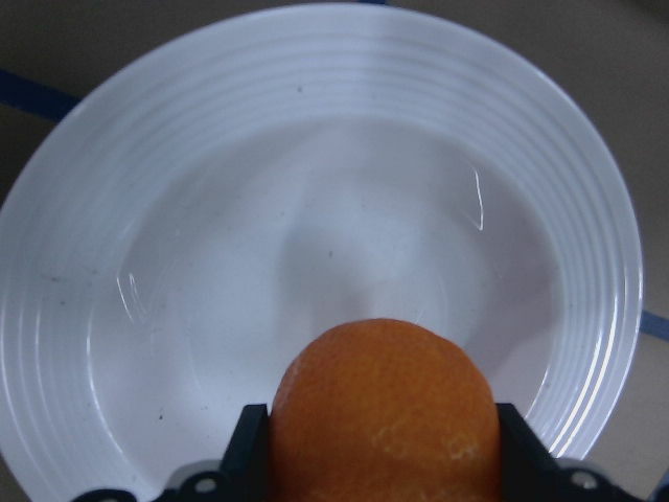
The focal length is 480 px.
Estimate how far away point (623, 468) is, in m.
0.247
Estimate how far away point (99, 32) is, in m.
0.150
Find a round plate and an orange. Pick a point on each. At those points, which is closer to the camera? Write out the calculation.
Round plate: at (298, 172), depth ≈ 15.3 cm
Orange: at (384, 415), depth ≈ 11.9 cm
Comparison: 11.9 < 15.3
Answer: orange
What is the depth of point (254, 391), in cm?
18.7
